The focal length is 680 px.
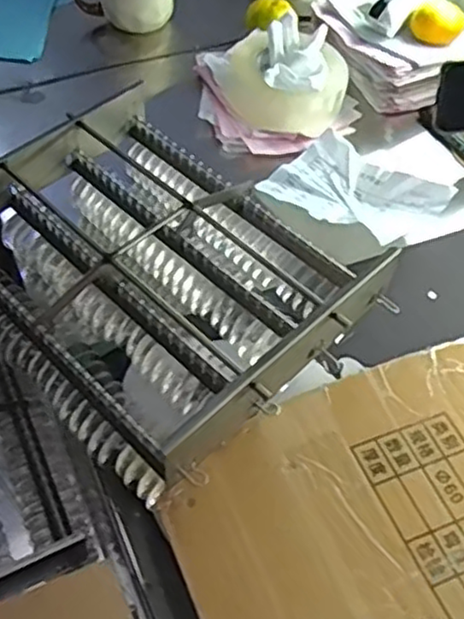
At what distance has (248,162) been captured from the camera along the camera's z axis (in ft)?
2.564

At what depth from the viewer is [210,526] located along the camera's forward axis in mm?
516

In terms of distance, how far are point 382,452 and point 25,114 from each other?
608 mm

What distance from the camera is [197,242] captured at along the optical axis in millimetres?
661

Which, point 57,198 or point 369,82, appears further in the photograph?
point 369,82

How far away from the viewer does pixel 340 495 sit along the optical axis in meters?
0.540

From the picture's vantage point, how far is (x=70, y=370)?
513 mm

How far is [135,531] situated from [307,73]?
21.27 inches

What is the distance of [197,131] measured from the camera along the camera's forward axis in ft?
2.647

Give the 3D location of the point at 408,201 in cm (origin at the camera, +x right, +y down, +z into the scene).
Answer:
(18.3, -11.4, 73.1)

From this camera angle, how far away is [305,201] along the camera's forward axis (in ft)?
2.412

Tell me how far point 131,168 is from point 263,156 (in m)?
0.161

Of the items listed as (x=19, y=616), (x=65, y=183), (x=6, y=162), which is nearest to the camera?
(x=19, y=616)

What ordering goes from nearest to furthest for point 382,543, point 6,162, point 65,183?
point 382,543, point 6,162, point 65,183

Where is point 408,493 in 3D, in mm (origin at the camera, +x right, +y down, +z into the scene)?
(135, 142, 548)

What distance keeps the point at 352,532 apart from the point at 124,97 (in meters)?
0.438

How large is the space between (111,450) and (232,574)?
124mm

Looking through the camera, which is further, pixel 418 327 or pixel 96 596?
pixel 418 327

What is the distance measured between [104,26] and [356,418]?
2.109 feet

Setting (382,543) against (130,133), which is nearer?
(382,543)

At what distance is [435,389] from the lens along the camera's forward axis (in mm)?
604

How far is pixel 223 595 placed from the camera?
490 millimetres

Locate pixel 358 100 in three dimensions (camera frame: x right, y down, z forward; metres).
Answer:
(0.152, -0.256, 0.844)
